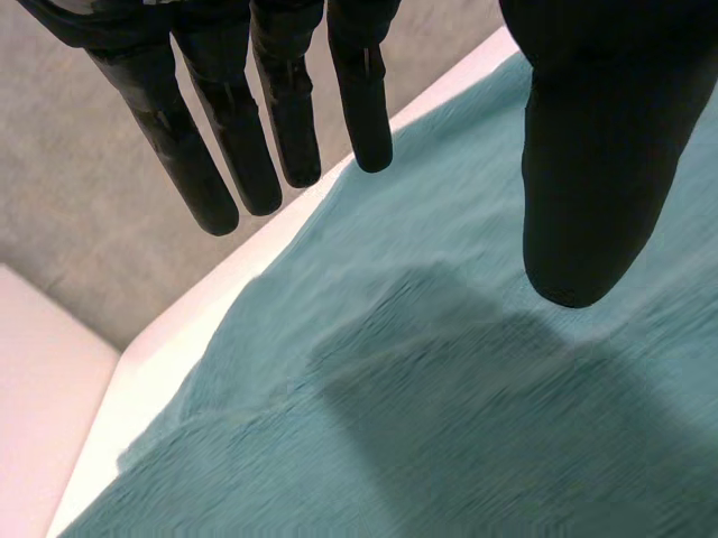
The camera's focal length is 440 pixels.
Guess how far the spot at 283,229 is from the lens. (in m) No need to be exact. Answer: around 0.62 m
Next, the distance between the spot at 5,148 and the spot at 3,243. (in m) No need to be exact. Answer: around 0.13 m
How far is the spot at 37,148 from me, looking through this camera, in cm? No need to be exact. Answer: around 58 cm
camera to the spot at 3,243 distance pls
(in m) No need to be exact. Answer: around 0.61 m
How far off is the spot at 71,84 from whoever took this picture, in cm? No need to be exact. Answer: around 57 cm
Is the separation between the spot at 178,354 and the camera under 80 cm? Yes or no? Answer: yes
